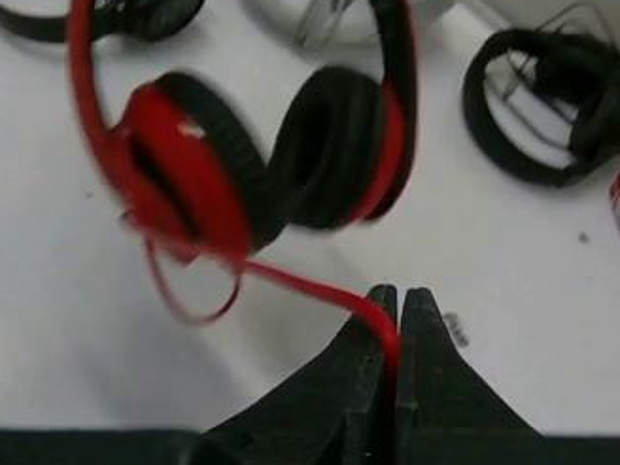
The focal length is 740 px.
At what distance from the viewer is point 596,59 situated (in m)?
0.656

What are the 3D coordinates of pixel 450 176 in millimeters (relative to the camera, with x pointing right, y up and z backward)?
(120, 48, -624)

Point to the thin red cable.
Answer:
(295, 286)

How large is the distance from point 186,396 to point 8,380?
3.88 inches

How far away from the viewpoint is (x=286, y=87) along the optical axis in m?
0.633

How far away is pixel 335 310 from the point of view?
52.8 cm

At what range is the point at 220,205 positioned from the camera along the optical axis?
1.025 ft

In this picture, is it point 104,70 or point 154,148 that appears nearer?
point 154,148

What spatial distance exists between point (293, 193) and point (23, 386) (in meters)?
0.206

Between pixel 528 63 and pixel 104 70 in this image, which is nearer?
pixel 104 70

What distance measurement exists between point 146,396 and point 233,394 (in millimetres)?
51

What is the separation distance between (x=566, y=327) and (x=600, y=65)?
255 mm

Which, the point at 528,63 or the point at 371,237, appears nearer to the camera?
the point at 371,237

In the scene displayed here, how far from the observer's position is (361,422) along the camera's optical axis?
8.2 cm

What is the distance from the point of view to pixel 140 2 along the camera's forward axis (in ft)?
1.885

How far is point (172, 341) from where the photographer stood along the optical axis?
0.490m

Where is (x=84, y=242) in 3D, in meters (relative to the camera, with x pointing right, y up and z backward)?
(-0.145, -0.006, -0.514)

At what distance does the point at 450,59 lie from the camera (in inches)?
27.83
